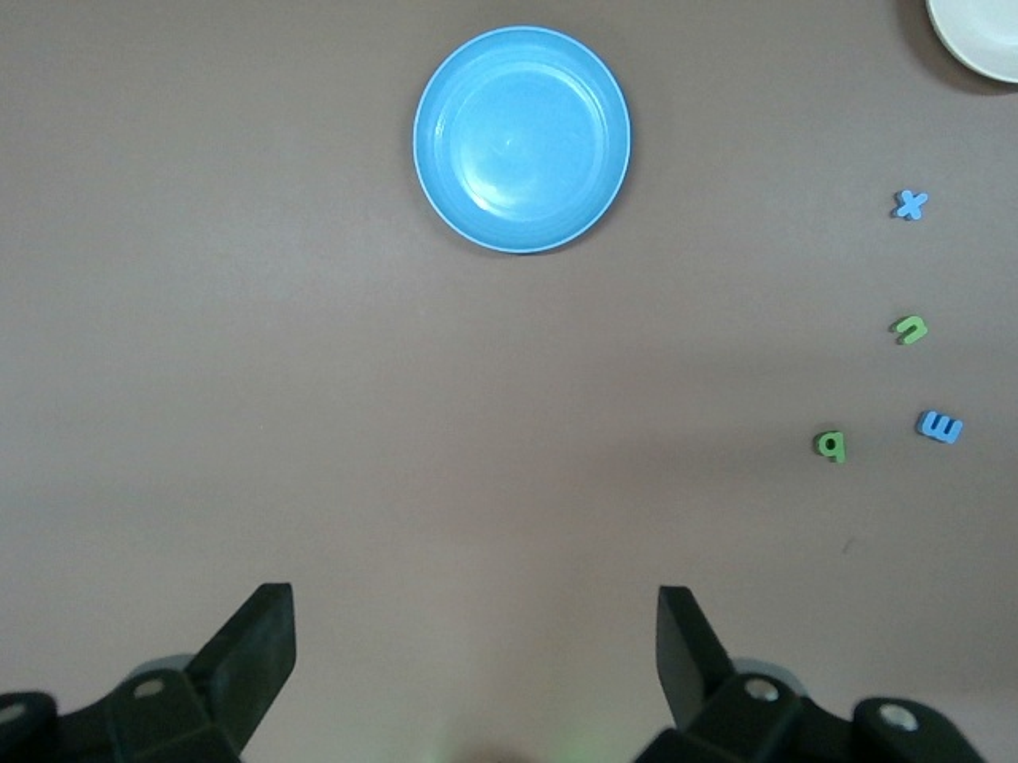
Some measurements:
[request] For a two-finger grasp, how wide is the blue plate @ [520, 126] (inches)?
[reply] 7.8 in
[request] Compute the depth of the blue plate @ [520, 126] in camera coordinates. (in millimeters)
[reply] 577 mm
